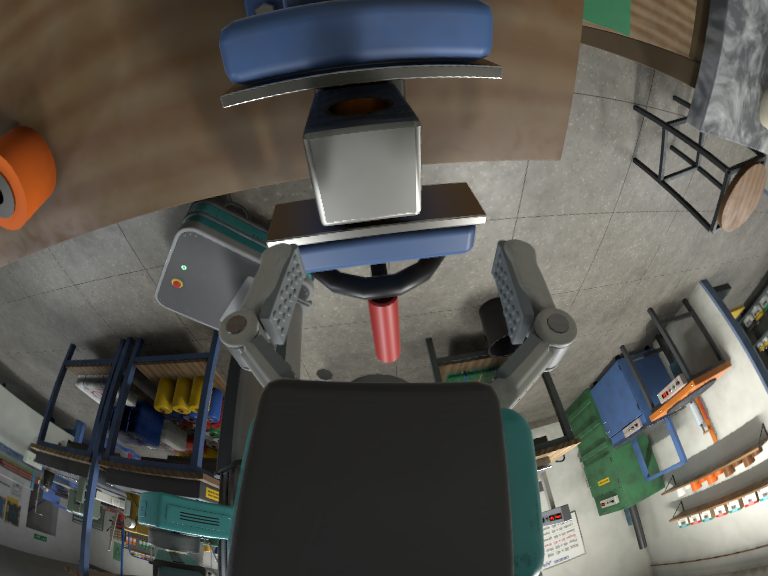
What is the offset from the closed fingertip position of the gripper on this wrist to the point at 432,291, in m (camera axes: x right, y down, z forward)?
(0.246, 0.030, 1.599)

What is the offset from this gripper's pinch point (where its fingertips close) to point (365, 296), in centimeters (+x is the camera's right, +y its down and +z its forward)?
(-1.7, 1.8, 10.8)

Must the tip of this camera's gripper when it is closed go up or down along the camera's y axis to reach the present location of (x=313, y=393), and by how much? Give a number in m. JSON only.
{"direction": "down", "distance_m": 0.025}

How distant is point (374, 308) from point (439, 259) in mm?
60

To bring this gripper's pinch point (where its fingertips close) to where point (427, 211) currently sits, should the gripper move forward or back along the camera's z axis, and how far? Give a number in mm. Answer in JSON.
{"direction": "forward", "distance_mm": 49}

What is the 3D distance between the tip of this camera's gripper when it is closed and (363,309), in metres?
1.649

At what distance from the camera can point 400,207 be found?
0.136 metres

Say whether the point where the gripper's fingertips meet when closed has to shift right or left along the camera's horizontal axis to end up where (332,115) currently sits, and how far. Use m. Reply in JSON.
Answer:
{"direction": "left", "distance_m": 0.025}

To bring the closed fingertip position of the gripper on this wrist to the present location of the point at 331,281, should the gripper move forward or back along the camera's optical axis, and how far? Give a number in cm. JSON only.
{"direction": "forward", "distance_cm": 11.2}

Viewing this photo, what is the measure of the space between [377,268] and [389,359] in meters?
0.087

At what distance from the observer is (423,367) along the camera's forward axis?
2.290 m

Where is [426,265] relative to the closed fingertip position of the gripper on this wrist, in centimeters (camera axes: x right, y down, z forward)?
(2.5, -0.4, 11.6)

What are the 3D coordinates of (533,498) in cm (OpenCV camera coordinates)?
(2.6, 3.6, 4.6)

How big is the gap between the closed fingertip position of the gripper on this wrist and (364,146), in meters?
0.042

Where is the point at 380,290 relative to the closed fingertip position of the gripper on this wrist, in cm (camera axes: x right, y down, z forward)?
(-0.7, 1.3, 10.7)

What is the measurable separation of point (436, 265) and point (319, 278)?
8.6cm

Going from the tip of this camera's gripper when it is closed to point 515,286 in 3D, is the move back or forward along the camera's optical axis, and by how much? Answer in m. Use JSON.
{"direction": "back", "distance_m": 0.024}

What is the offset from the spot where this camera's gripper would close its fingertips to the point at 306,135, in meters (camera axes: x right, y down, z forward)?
(-0.033, -0.043, -0.010)

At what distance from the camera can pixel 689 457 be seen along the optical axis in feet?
6.703

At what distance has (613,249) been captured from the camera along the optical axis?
1.644m
